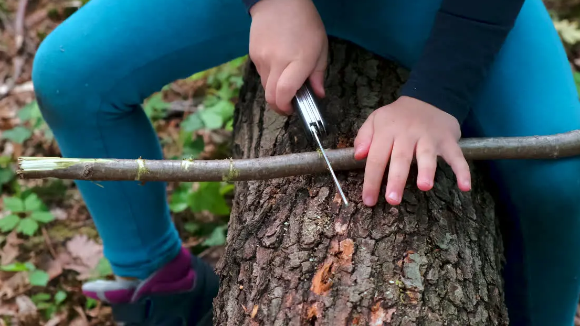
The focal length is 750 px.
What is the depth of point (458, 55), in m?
0.585
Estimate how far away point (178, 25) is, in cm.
67.0
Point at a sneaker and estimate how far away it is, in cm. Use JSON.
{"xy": [162, 295], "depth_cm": 78.3}
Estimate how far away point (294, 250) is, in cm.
55.7
